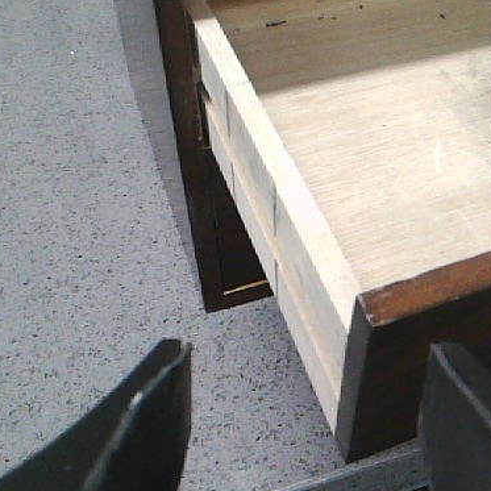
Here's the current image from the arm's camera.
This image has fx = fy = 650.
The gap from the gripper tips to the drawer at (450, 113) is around 214 millimetres.
